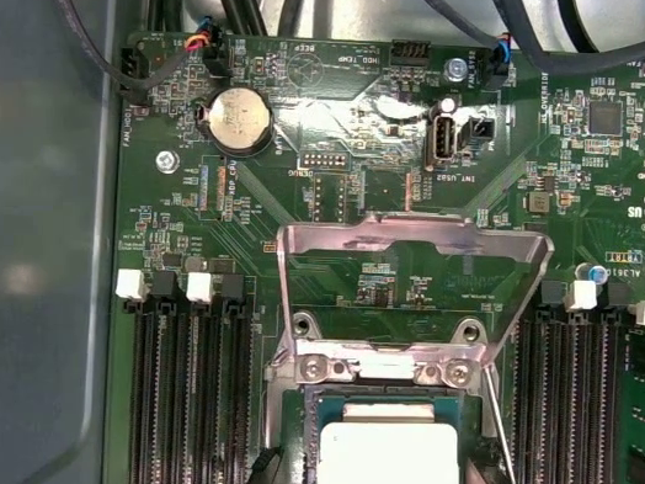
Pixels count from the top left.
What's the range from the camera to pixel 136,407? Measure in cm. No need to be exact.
16 cm.
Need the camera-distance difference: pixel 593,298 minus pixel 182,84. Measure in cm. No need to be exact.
-3 cm.
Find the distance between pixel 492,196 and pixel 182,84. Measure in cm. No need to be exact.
11 cm.
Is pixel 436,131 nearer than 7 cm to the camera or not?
No.
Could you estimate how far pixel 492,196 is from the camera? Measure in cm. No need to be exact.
16 cm.
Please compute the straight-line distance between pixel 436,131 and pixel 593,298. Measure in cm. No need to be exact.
7 cm.
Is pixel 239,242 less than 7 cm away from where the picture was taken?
No.
